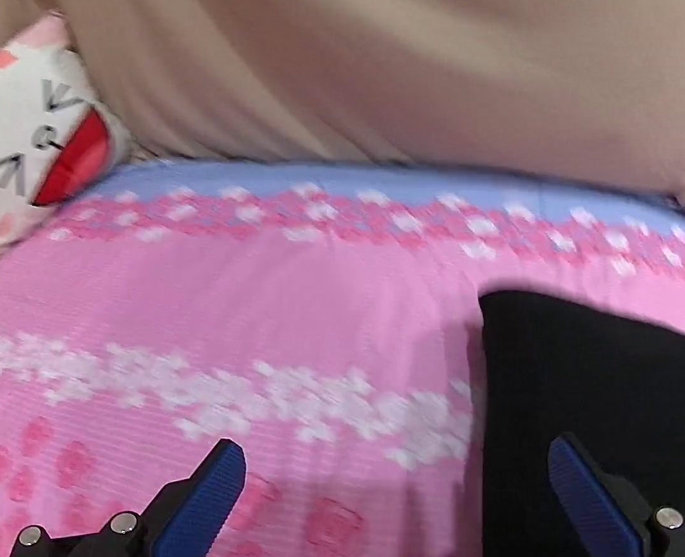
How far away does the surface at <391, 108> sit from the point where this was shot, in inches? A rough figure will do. About 18 inches.
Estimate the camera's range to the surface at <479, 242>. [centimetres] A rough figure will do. Approximately 42 centimetres.
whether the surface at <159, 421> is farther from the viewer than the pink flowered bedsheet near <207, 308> no
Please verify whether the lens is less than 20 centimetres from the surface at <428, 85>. no
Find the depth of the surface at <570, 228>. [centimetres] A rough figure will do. Maybe 44 centimetres.
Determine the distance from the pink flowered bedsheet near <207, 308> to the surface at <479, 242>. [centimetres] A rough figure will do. Around 29 centimetres.
